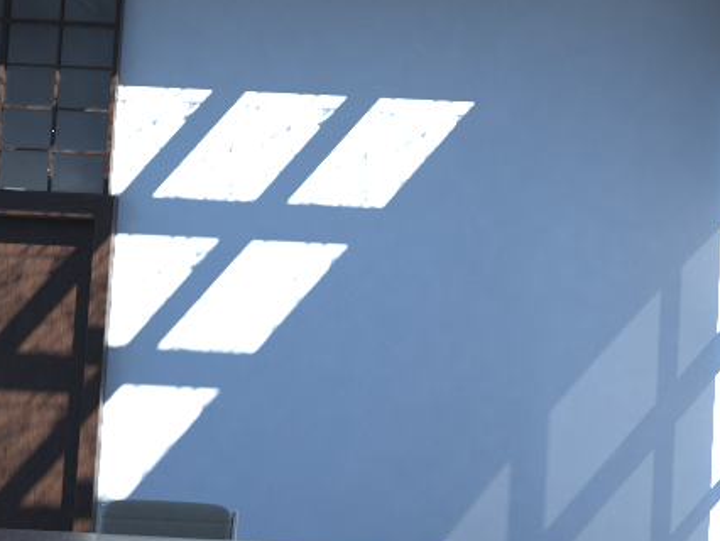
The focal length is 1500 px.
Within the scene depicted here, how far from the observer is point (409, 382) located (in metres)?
8.48

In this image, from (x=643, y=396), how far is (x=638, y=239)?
0.89 metres

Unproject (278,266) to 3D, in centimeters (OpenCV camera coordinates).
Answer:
(-46, -2, 864)

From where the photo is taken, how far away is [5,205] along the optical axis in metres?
8.78

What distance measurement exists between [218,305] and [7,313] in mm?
1226

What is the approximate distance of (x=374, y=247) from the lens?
8.57 m

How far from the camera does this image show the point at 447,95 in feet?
28.2

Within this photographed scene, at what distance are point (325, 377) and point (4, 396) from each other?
184cm

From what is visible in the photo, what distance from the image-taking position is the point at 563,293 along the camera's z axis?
8405 millimetres

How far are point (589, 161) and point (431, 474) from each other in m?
1.98

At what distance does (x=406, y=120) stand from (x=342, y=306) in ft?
3.68

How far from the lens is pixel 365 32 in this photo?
8.69 metres

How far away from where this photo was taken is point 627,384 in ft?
27.3

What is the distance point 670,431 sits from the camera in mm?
8255

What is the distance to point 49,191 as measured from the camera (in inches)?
345

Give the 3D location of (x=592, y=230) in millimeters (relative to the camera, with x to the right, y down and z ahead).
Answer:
(1316, -227, 8418)

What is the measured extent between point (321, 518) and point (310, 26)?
2806 mm

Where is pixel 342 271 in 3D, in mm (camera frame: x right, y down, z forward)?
(-95, 5, 8585)
